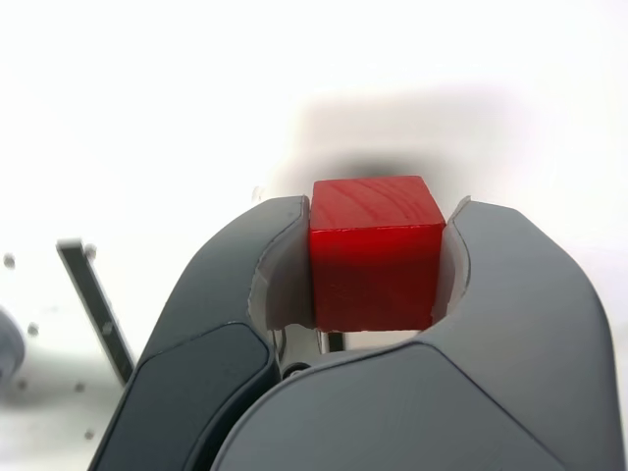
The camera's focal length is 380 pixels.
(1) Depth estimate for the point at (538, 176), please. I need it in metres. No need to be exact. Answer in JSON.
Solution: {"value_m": 0.26}
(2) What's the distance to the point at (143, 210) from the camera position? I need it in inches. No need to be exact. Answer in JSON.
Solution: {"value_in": 11}
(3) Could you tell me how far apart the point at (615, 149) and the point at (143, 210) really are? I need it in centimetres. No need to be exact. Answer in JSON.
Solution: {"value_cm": 32}
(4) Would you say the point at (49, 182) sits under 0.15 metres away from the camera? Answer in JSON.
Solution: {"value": false}
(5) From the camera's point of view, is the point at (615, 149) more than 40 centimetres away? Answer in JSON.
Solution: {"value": false}
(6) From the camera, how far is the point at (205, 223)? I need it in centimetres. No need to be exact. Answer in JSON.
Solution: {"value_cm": 27}
